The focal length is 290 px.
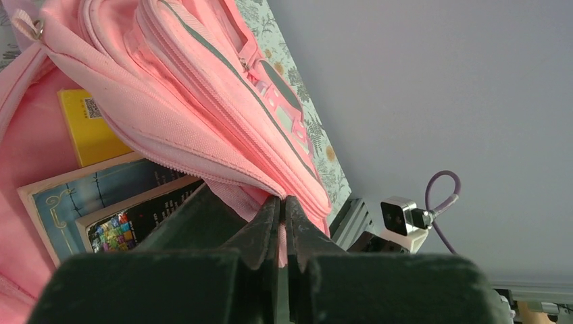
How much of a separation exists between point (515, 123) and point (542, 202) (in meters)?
0.182

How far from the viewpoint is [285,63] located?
66.1 centimetres

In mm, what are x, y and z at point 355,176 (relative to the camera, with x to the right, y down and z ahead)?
(181, 30, 778)

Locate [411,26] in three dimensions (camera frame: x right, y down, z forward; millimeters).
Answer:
(243, -273, 568)

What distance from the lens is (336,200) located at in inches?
27.65

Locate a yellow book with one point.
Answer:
(91, 128)

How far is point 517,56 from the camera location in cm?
51.0

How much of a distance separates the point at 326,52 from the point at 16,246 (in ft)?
2.056

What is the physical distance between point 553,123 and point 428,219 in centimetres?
39.4

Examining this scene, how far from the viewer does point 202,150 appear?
142 millimetres

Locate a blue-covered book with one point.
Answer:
[88, 196]

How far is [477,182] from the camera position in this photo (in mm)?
636

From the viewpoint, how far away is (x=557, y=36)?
47.6 cm

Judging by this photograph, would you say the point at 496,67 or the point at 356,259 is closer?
the point at 356,259

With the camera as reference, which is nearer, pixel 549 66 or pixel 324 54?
pixel 549 66

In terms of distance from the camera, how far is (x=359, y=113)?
0.696m

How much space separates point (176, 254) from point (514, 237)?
0.827 metres

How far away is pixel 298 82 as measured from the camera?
2.251ft
